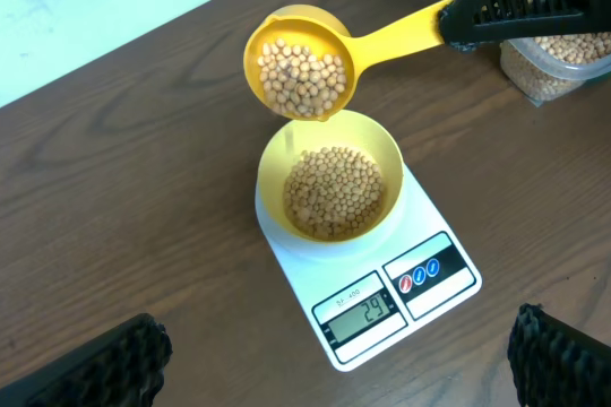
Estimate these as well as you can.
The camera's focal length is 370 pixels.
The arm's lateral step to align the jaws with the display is twenty-one millimetres right.
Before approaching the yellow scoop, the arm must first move twenty-one millimetres left and fifty-three millimetres up.
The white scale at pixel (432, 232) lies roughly two hundred fifty-nine millimetres from the fingertips.
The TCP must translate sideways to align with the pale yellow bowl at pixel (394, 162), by forty-seven millimetres right.
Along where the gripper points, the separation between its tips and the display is one hundred seventy-eight millimetres.
